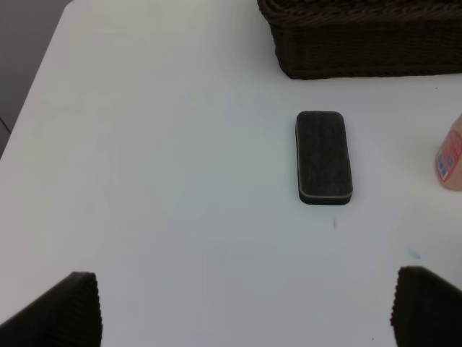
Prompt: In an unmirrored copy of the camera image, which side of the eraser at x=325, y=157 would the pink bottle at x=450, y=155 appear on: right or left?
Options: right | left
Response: right

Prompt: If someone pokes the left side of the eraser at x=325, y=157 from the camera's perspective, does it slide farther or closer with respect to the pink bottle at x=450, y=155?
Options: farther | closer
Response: closer

